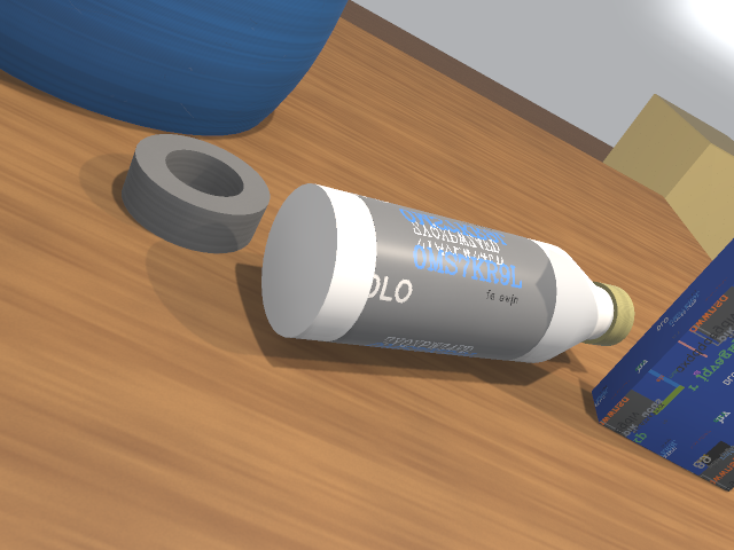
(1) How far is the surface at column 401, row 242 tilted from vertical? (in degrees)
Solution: 62°.
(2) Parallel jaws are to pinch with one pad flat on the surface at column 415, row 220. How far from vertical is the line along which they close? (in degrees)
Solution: 2°.
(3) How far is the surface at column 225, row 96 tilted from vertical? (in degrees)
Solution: 14°.
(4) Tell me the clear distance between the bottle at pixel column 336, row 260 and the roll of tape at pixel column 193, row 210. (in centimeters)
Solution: 1.2 cm.
